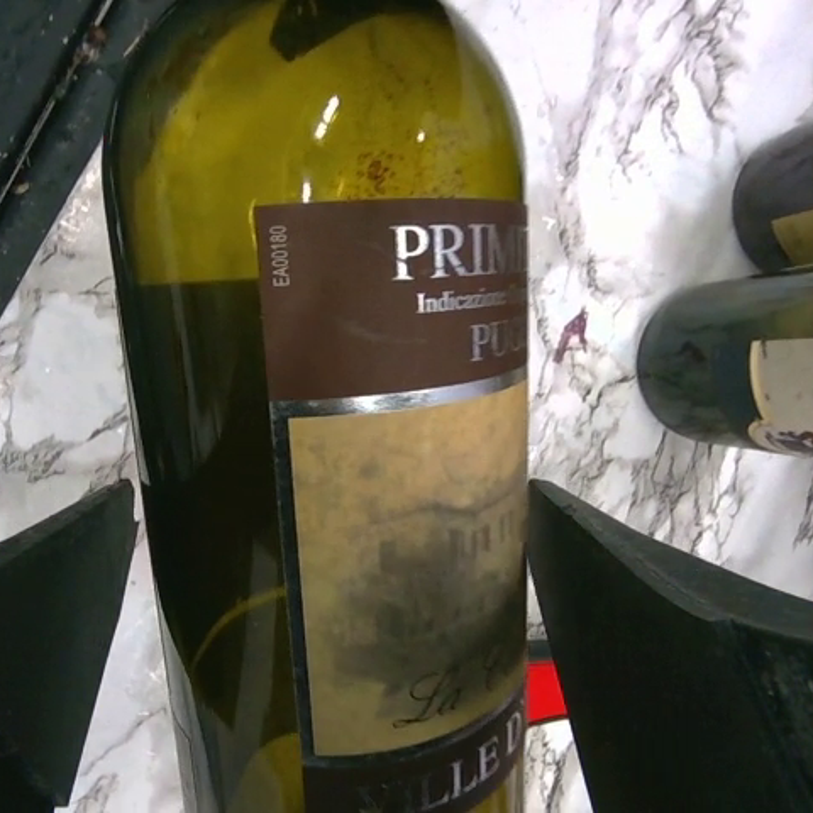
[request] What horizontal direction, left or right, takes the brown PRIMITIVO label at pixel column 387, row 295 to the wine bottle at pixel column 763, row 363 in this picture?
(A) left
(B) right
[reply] (B)
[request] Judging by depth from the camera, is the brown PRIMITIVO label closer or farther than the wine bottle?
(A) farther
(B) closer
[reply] (B)
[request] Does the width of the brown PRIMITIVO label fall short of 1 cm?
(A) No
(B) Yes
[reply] (A)
